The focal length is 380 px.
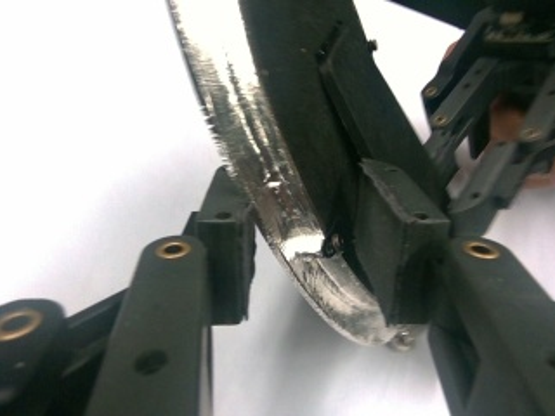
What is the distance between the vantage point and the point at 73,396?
61 millimetres

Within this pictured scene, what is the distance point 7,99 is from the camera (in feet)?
0.695

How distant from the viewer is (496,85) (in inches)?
7.79

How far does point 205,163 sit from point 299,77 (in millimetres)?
128

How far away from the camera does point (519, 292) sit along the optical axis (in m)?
0.064

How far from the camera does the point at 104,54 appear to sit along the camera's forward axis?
261 mm

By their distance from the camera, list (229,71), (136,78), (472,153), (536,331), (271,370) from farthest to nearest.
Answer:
(136,78)
(472,153)
(271,370)
(229,71)
(536,331)

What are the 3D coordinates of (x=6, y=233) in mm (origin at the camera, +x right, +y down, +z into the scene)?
(-115, 11, 160)

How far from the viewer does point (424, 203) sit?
0.282 feet

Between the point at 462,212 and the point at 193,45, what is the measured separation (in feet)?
0.394

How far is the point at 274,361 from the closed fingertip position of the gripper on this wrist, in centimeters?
7.8

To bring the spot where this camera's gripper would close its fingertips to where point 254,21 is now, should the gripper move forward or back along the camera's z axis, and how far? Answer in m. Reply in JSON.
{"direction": "back", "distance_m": 0.025}

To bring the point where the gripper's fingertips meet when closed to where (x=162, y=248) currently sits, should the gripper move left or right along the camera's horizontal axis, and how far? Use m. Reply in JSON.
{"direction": "left", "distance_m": 0.030}

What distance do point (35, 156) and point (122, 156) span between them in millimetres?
41

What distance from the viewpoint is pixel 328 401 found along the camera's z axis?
14.4 centimetres

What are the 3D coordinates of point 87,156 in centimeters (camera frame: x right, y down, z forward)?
(-9.9, -2.7, 19.7)

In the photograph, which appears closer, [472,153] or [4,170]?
[4,170]

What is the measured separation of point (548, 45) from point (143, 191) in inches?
8.24

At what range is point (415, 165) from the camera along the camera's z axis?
149 mm

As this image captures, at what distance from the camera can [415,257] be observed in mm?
81

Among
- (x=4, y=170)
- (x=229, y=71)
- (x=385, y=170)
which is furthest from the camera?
(x=4, y=170)

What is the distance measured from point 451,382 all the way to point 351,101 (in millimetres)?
74

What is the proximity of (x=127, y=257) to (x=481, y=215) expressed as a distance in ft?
0.491

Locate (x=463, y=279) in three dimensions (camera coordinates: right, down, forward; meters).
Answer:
(0.034, 0.013, 0.068)

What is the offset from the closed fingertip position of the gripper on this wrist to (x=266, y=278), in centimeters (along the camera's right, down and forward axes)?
(-1.1, 3.7, 6.6)

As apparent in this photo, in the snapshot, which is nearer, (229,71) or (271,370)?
(229,71)

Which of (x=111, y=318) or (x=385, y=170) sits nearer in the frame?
(x=111, y=318)
